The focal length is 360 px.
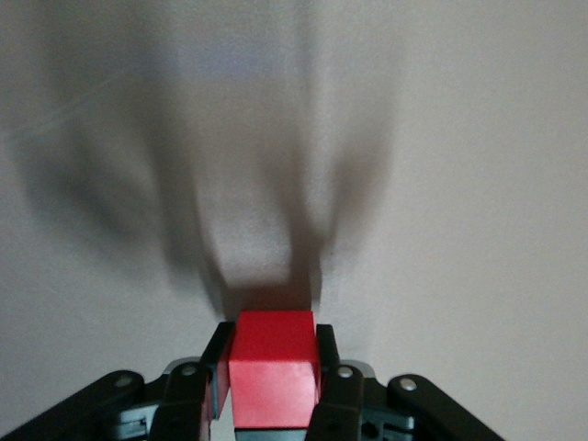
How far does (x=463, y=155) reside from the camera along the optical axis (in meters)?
0.14

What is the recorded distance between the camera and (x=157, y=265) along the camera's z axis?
6.18 inches

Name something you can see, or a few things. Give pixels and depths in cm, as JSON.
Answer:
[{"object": "red cube", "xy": [273, 378], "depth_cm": 13.4}]

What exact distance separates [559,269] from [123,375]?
0.19m

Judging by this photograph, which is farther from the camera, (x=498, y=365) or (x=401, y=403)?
(x=498, y=365)

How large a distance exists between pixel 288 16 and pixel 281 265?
98 mm

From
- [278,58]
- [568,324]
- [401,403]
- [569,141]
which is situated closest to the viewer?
[401,403]

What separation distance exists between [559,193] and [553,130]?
1.17 inches

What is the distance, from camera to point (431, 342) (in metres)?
0.18

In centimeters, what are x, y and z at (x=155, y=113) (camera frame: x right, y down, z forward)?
(-5.1, -4.0, 12.9)

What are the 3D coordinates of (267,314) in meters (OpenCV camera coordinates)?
(-0.013, 0.041, 0.163)

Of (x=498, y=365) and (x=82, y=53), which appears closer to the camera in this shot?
(x=82, y=53)

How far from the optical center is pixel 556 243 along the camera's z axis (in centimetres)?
16.5

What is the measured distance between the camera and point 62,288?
15.9cm

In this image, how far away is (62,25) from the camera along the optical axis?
115mm

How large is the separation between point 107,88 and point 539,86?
0.16 meters

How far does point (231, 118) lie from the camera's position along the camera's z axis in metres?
0.13

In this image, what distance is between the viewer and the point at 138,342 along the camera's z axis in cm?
17.4
